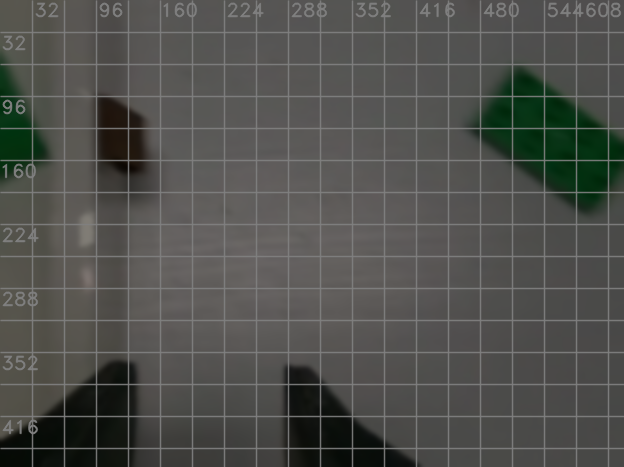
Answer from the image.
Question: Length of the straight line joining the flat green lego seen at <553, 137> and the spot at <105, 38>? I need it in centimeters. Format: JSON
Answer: {"value_cm": 19.3}

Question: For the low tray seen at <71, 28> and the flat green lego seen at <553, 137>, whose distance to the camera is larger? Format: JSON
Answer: {"value": "flat green lego"}

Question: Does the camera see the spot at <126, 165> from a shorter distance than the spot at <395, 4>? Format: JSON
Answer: {"value": true}

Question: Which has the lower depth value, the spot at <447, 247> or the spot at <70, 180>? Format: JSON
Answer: {"value": "spot at <70, 180>"}

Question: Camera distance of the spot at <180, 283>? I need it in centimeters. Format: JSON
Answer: {"value_cm": 30.0}

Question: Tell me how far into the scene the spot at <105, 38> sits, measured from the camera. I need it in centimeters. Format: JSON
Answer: {"value_cm": 31.2}

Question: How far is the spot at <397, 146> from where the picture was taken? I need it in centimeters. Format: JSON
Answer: {"value_cm": 32.0}

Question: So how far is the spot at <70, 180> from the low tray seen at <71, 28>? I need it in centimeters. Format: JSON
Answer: {"value_cm": 4.9}

